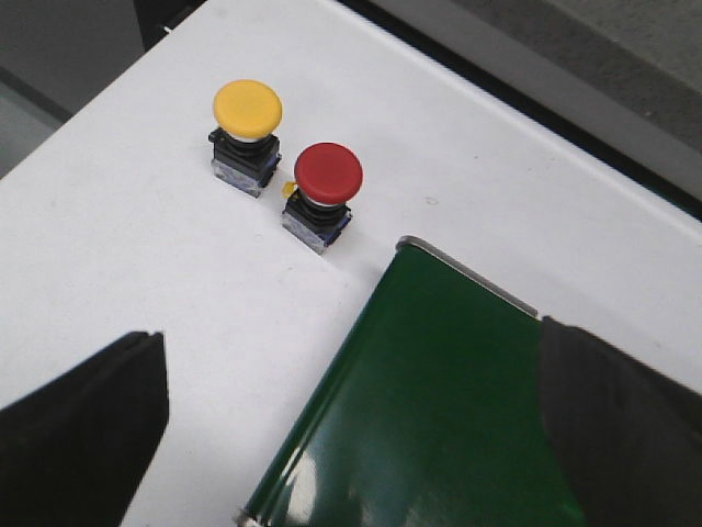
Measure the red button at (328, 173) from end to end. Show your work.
Real size ≈ 3.8 cm
Edge pixels: (305, 149), (352, 197)
Size in pixels = √((352 − 305)² + (197 − 149)²) = 67 px
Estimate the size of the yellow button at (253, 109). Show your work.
Real size ≈ 3.7 cm
Edge pixels: (214, 109), (281, 109)
Size in pixels = 281 − 214 = 67 px
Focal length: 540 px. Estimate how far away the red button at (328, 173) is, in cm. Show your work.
Distance from the camera = focal length × real size / size in pixels = 540 × 3.8 / 67 = 30.6 cm
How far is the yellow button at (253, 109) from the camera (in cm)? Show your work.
Distance from the camera = focal length × real size / size in pixels = 540 × 3.7 / 67 = 29.8 cm
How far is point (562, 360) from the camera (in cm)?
9.6
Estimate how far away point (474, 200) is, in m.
0.40
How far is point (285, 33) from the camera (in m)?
0.43
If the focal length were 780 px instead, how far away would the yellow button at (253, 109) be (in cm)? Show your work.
Distance from the camera = focal length × real size / size in pixels = 780 × 3.7 / 67 = 43.1 cm
